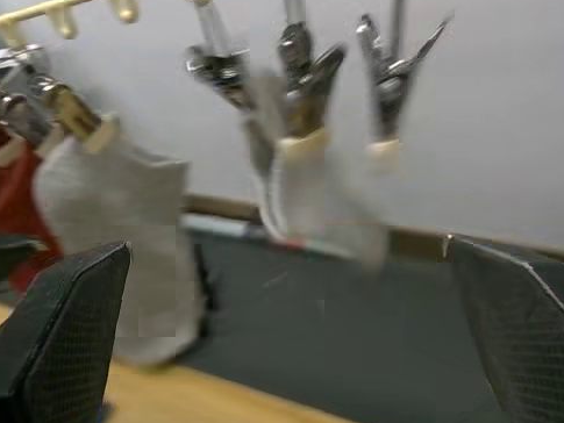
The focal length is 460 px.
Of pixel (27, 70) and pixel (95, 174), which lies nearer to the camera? Pixel (95, 174)
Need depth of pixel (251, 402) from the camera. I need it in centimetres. ~31.8 cm
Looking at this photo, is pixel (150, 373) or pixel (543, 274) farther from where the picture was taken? Pixel (150, 373)
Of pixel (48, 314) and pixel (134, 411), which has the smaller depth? Pixel (48, 314)
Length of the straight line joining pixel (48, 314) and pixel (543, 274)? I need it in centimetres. ~7.9 cm
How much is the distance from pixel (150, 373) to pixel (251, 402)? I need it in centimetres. ~8.3 cm
